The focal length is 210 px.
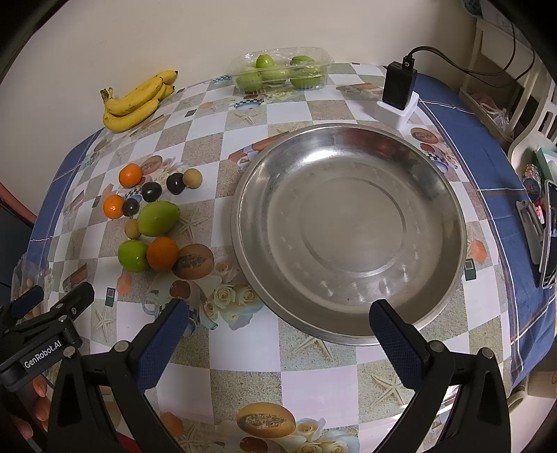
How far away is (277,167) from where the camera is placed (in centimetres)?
22.6

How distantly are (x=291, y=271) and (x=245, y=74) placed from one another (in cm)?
34.2

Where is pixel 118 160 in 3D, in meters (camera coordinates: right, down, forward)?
(-0.318, -0.158, 0.318)

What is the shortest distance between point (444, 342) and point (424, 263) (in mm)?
85

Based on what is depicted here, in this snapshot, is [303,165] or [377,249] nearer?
[377,249]

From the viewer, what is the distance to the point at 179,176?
0.793 ft

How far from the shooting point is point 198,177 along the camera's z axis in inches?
9.41

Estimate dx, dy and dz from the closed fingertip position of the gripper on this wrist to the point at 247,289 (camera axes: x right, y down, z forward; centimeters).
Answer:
(-2.9, 1.0, 6.5)

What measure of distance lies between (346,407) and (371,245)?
0.156 m

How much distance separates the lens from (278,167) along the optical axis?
0.227 metres

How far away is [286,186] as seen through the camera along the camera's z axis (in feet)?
0.756

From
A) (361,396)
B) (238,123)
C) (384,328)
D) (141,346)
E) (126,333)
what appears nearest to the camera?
(141,346)

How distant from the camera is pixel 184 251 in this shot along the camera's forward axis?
219 millimetres

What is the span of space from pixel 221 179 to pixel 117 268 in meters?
0.184

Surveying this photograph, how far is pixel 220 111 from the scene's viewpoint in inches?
12.38

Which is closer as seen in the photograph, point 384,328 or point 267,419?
point 384,328

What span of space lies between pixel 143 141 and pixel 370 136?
0.393 meters

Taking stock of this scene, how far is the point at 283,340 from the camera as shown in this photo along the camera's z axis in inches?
6.77

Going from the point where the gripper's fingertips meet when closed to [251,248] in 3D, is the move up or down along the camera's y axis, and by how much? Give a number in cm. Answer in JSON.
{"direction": "up", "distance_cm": 2.9}

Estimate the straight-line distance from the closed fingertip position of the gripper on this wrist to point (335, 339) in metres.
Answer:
0.054

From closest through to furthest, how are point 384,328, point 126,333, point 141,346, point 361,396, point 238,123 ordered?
point 141,346, point 384,328, point 361,396, point 126,333, point 238,123

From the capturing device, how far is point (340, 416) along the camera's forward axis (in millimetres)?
134

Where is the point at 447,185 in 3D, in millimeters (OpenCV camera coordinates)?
(187, -59, 173)

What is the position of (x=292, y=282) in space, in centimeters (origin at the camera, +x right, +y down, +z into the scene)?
(1.4, 3.9, 18.9)

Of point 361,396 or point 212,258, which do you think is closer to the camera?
point 361,396

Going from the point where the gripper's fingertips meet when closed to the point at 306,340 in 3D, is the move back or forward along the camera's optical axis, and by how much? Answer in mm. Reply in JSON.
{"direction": "forward", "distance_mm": 40}

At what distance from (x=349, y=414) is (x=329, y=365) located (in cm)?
5.5
